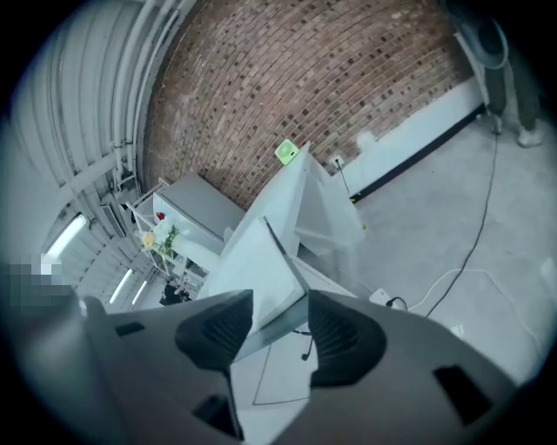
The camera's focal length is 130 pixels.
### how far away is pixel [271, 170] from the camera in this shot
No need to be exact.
126cm.

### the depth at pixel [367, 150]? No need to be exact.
93cm.

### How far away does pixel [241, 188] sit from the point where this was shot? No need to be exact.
146cm.

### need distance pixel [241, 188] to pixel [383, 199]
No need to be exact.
144cm.

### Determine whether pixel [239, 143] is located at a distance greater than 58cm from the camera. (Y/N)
Y.

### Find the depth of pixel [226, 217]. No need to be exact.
137cm.

